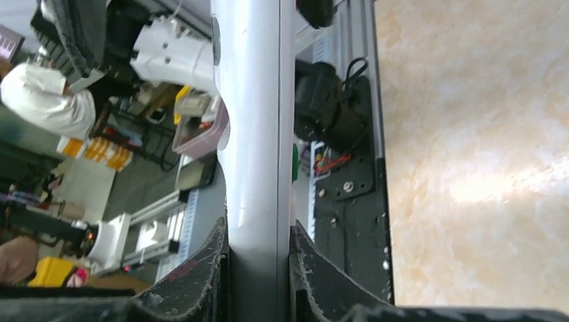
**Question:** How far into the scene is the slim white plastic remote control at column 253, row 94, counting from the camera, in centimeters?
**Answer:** 9.4 cm

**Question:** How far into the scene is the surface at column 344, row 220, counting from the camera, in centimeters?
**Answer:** 51.0 cm

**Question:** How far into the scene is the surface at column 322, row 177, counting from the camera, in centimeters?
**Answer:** 57.1 cm

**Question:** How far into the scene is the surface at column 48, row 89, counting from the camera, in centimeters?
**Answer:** 224.3 cm

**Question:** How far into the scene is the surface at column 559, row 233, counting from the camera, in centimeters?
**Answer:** 33.4 cm

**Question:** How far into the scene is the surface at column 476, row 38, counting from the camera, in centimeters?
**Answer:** 47.6 cm

